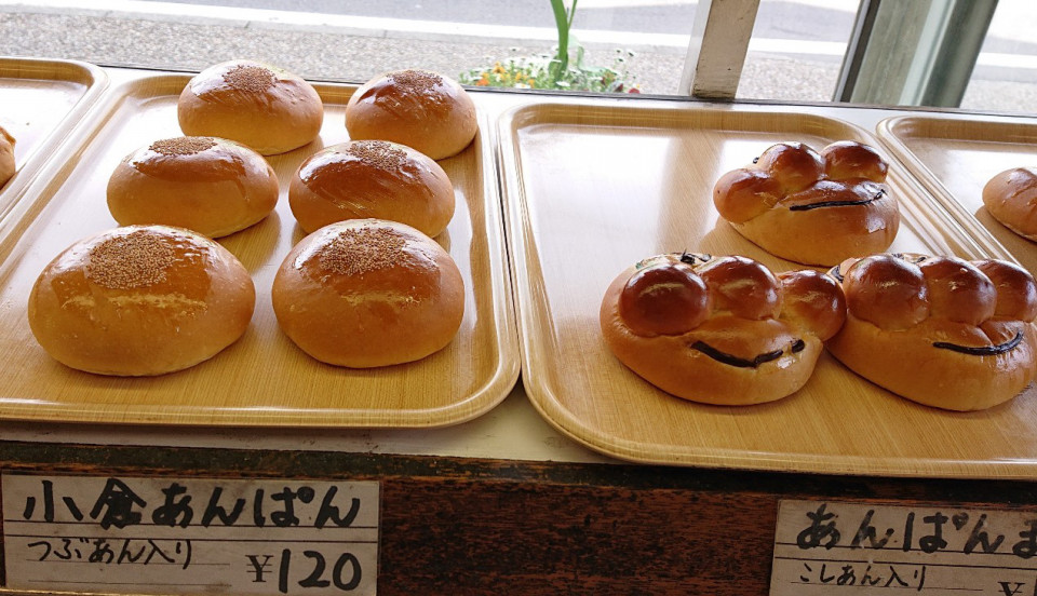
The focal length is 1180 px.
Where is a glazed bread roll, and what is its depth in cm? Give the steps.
Pixel: (721, 325)
Edges: (602, 321), (835, 332)
Size in the image = sqrt((835 - 602)^2 + (332 - 321)^2) = 233 px
Real size: about 10.2 cm
Depth = focal length * real size / size in the image = 1180 * 10.2 / 233 = 51.7 cm
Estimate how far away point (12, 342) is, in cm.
51.9
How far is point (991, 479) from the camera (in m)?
0.49
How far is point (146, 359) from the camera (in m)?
0.50
